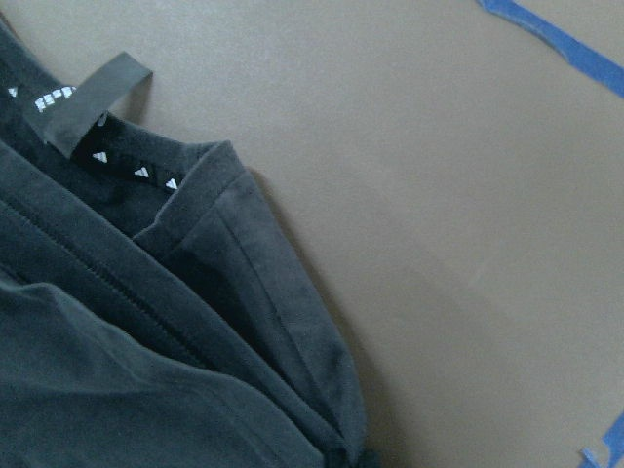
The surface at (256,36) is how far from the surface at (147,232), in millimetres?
101 mm
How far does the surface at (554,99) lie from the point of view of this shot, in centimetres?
18.5 cm
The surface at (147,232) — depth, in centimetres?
18.7 cm
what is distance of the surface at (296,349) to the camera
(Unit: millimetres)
174 mm
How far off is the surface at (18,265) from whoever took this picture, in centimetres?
18.8 cm
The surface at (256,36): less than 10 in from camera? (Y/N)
Y
